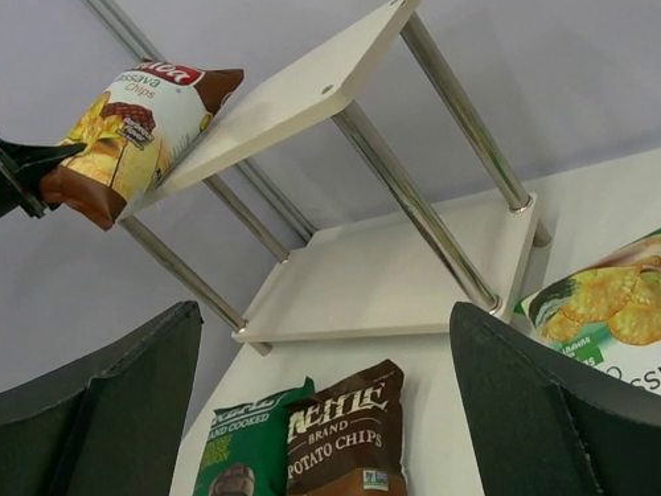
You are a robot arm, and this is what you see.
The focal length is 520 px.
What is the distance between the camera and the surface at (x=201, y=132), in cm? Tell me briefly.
From where the picture was taken, the surface at (x=201, y=132) is about 67.6 cm away.
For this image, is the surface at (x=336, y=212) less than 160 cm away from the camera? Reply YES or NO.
YES
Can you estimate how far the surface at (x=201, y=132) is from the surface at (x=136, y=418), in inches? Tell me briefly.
Taking depth into account, the surface at (x=136, y=418) and the surface at (x=201, y=132) are 24.3 in apart.
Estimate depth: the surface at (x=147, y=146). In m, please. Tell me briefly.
Looking through the camera, the surface at (x=147, y=146) is about 0.606 m away.
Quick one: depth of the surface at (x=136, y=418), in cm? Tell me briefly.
In this image, the depth of the surface at (x=136, y=418) is roughly 10.2 cm.
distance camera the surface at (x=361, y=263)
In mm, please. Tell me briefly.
The surface at (x=361, y=263) is at a depth of 772 mm.
